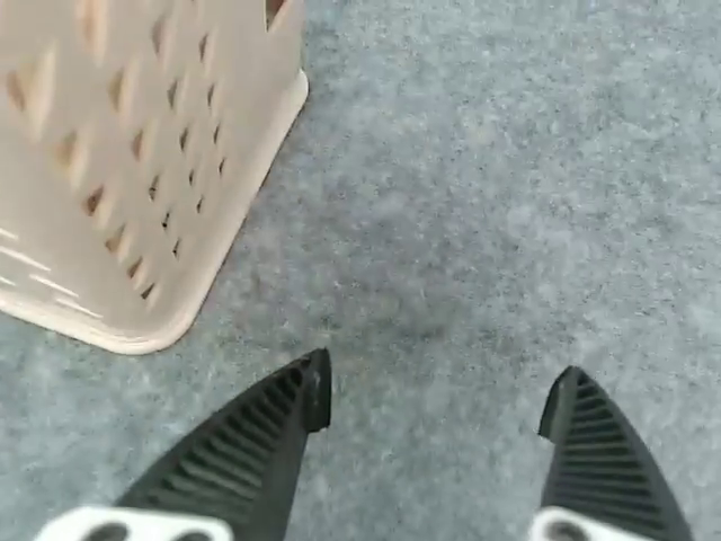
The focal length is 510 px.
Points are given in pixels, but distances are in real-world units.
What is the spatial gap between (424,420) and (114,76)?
0.399ft

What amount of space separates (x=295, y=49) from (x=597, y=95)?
0.127 metres

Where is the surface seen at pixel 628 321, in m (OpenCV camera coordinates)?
(0.093, 0.018, 0.174)

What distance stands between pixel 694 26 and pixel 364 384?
0.234 m

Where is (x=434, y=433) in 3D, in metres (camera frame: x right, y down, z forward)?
(0.024, 0.050, 0.154)

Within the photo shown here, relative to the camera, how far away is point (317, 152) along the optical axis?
0.191 metres

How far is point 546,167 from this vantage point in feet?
0.647

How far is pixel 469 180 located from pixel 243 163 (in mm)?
83

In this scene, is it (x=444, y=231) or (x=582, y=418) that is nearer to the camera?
(x=582, y=418)

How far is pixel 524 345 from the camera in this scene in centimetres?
16.8

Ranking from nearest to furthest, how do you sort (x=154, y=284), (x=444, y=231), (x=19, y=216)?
(x=19, y=216) < (x=154, y=284) < (x=444, y=231)

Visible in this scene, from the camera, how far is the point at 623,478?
0.280 feet

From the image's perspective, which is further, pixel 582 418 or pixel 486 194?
pixel 486 194

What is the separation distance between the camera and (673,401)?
0.541 ft

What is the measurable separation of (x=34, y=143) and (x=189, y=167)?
2.08 inches

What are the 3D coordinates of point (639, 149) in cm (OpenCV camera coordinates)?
(11.4, -4.7, 20.5)

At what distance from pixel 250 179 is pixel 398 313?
0.069 metres

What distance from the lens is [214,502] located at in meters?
0.080

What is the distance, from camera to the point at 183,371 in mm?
154

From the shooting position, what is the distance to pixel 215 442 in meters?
0.092

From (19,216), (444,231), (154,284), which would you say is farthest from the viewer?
(444,231)

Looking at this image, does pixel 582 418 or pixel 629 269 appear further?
pixel 629 269

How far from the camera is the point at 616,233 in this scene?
0.188m
